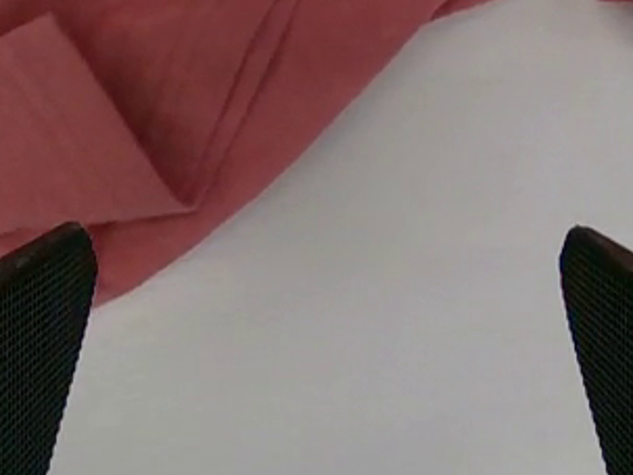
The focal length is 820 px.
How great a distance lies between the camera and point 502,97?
1.014 feet

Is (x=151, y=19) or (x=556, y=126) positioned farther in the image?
(x=556, y=126)

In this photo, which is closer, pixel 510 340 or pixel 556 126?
pixel 556 126

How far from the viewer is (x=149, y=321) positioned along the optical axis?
0.304 m

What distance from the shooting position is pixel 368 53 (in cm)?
27.8

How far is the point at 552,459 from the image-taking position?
37.5 cm

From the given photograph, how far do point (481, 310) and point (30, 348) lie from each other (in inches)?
9.58

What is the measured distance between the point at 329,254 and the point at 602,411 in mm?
188

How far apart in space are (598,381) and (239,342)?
0.199 m

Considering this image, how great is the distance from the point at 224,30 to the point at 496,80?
107mm

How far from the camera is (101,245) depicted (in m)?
0.275

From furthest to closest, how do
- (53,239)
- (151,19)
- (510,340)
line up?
1. (510,340)
2. (151,19)
3. (53,239)

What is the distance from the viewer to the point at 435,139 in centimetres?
30.8

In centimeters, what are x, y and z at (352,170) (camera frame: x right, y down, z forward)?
(1.3, -2.5, 30.3)

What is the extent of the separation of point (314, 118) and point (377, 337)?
3.85 inches

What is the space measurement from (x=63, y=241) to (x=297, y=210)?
6.71 inches

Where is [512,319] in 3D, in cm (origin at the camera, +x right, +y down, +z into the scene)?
(8.2, 3.3, 34.5)

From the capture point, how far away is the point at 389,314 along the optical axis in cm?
32.9

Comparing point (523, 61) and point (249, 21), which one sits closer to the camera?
point (249, 21)

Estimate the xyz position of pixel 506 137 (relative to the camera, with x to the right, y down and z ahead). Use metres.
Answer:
(0.074, -0.039, 0.315)

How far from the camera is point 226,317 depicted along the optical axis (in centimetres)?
31.1

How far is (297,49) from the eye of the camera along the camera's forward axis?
275 mm

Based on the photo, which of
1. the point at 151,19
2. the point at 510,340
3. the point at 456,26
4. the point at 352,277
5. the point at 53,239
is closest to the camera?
the point at 53,239
